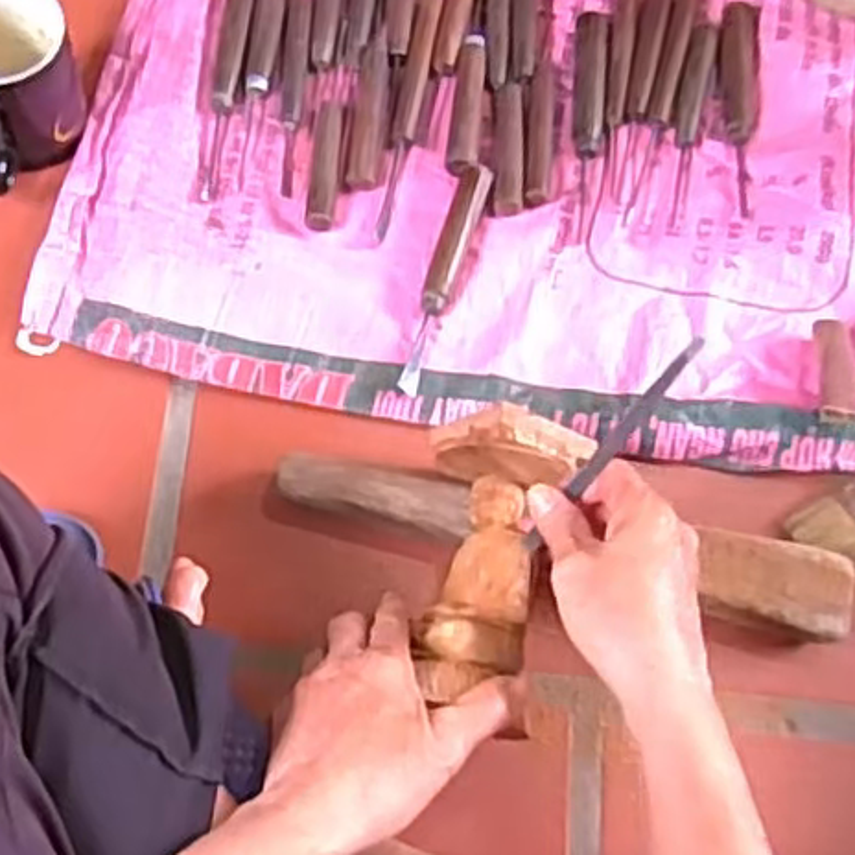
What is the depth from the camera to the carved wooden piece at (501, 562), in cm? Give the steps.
Edge pixels: (530, 411), (432, 707)
Actual span parallel to the image plane ≈ 16.8 cm
Span in pixels = √((530 - 432)² + (707 - 411)²) = 312 px
Focal length ≈ 1140 px
Distance from the camera = focal length · actual span / span in pixels = 1140 · 16.8 / 312 = 61.4 cm
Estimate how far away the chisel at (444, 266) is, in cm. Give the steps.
Edge pixels: (481, 164), (404, 394)
Actual span parallel to the image plane ≈ 15.9 cm
Span in pixels = √((481 - 404)² + (394 - 164)²) = 243 px
Distance from the camera = focal length · actual span / span in pixels = 1140 · 15.9 / 243 = 74.6 cm
